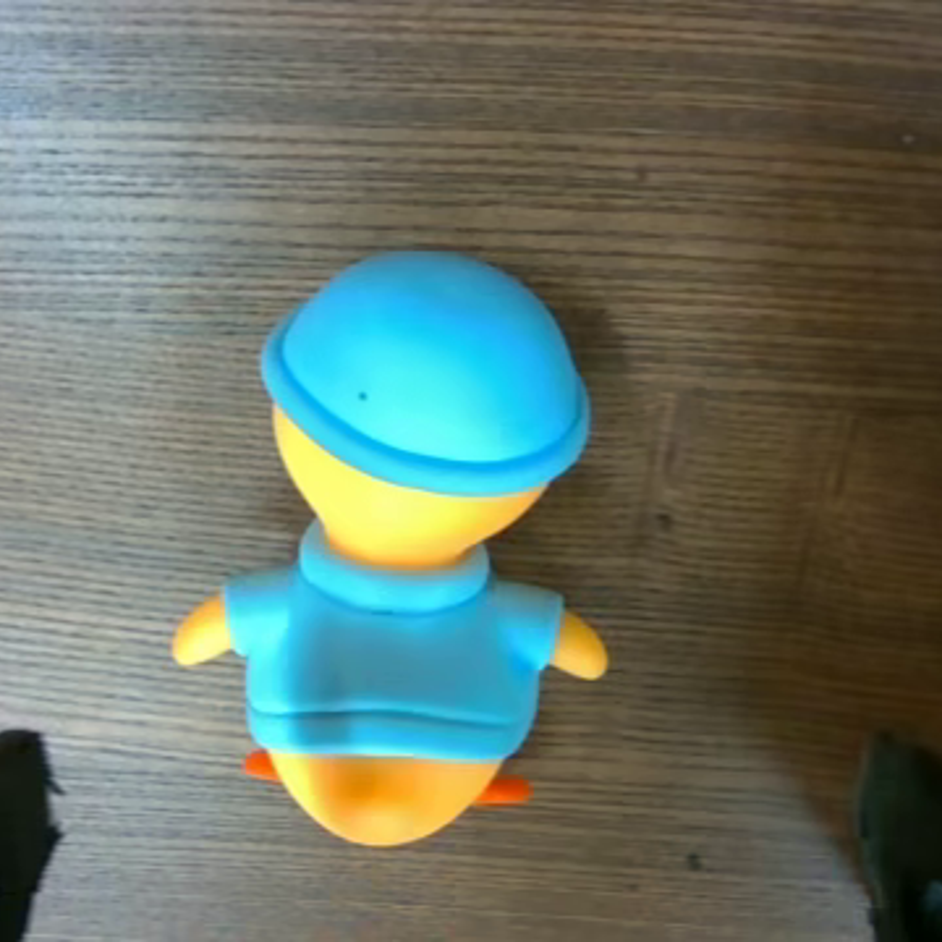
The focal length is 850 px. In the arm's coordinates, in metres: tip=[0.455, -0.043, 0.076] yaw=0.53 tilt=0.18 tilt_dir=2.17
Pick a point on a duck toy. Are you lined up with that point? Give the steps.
Duck toy: at (422, 380)
Spot straight below the gripper: (456, 584)
Error right in the image ≈ -0.006 m
Error up in the image ≈ 0.038 m
Image right, in the arm's axes = (cos(yaw), sin(yaw)) = (cos(0.53), sin(0.53)) = (0.863, 0.506)
Image up, in the arm's axes = (-sin(yaw), cos(yaw)) = (-0.506, 0.863)
Move = error right × image right + error up × image up = -0.006 × (0.863, 0.506) + 0.038 × (-0.506, 0.863) = (-0.024, 0.030) m
Goal = tip + move = (0.455, -0.043) + (-0.024, 0.030) = (0.431, -0.013) m
Length of the move = √((-0.024)² + 0.030²) = 0.038 m
Lined up (within 0.02 m)? 0.038 ≥ 0.02, so no
